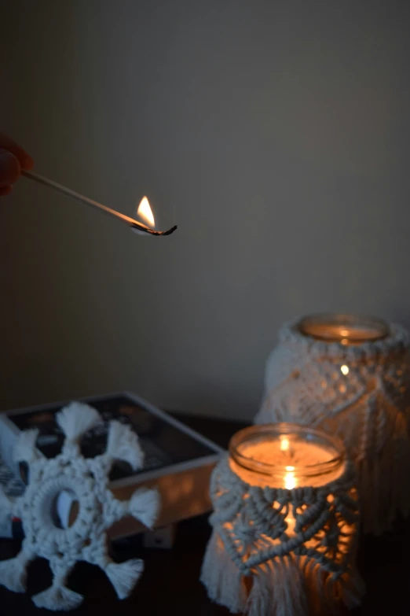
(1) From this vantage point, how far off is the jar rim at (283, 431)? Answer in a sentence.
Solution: The image puts the jar rim at (283, 431) at a depth of 561 mm.
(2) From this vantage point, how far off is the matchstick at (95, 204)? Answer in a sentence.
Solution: The image puts the matchstick at (95, 204) at a depth of 475 mm.
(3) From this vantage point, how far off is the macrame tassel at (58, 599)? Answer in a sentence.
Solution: The image puts the macrame tassel at (58, 599) at a depth of 507 mm.
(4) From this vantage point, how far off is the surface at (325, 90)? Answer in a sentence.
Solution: The image puts the surface at (325, 90) at a depth of 681 mm.
